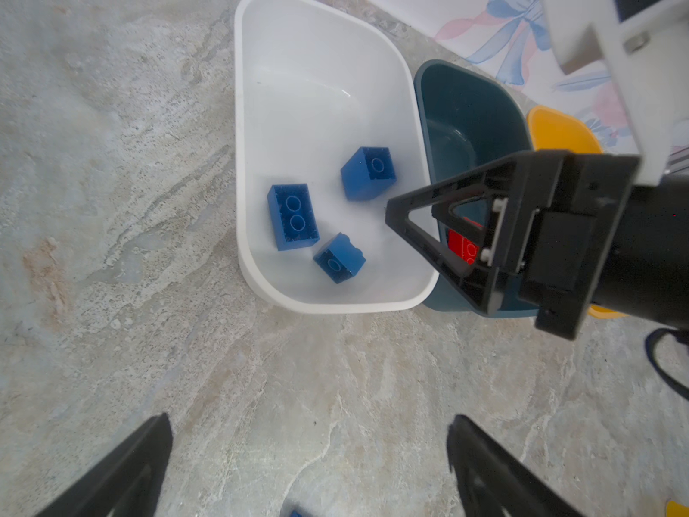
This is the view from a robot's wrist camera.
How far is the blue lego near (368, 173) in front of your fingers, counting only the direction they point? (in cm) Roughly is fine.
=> Approximately 20cm.
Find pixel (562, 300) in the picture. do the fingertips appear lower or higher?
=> The fingertips are lower in the picture.
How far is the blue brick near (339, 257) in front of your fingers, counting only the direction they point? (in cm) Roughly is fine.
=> Approximately 15cm.
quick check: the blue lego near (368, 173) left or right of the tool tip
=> Looks like right.
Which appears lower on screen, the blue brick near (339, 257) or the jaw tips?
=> In the photo, the jaw tips appear lower than the blue brick near (339, 257).
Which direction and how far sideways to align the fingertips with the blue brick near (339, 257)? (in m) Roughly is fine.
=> Roughly 0.03m right.
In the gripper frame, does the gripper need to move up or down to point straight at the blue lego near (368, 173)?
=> Shift up.
